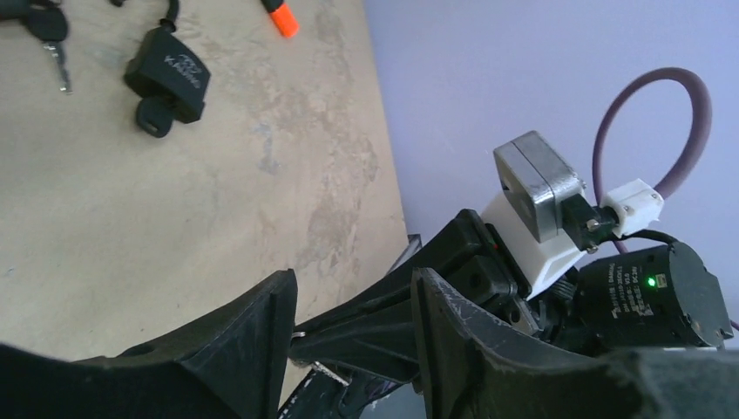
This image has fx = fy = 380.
depth of point (420,150) relative to point (635,281), how much more
Measure in centimetres. 54.1cm
Give me the depth of point (660,177). Measure in centimetres. 59.4cm
Please estimate how far point (79,69) lies from point (474,225). Measure in centimetres. 27.4cm
What's nearer the camera in this picture, point (79,69) or point (474,225)? point (474,225)
